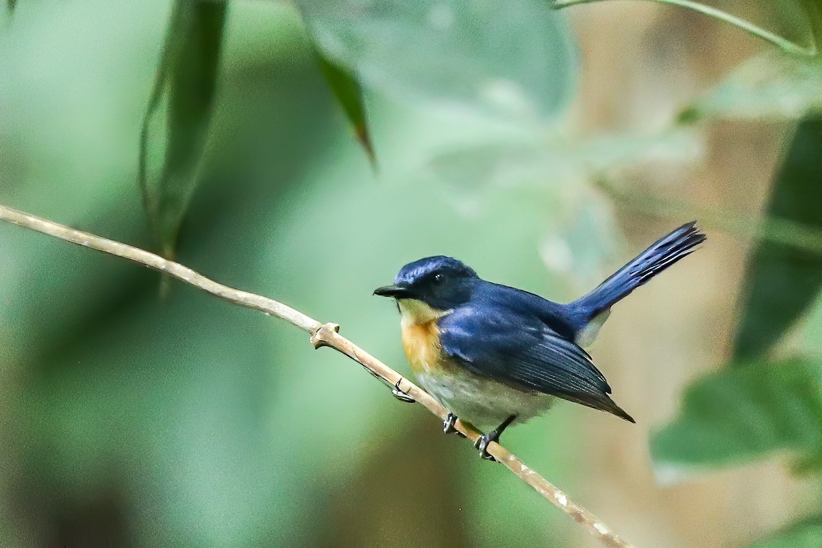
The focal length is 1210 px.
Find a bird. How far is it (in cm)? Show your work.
Pixel: (512, 337)
Endpoints: (408, 362), (704, 238)
Size in pixels = √((704 − 408)² + (362 − 238)²) = 321 px
Actual size ≈ 11.0 cm
Depth = focal length × actual size ÷ size in pixels = 1210 × 11.0 ÷ 321 = 41.5 cm
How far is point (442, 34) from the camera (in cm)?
47.1
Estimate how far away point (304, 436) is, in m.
0.563
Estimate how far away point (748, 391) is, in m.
0.471
